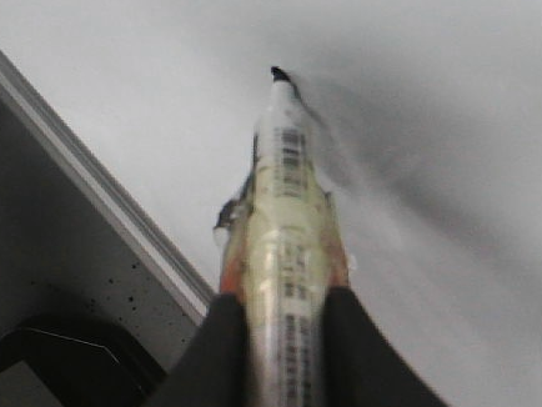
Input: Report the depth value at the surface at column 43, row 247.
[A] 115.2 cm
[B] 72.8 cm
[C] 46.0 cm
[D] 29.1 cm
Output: A
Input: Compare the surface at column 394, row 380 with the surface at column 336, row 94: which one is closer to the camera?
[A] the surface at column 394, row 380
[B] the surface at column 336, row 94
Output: A
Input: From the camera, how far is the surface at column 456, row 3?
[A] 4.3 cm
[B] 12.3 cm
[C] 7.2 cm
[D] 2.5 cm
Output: B
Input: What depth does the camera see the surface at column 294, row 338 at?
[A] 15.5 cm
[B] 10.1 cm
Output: B
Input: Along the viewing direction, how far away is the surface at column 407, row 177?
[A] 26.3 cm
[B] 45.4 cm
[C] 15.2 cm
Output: C
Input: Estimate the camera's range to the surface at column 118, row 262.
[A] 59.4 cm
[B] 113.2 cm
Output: B
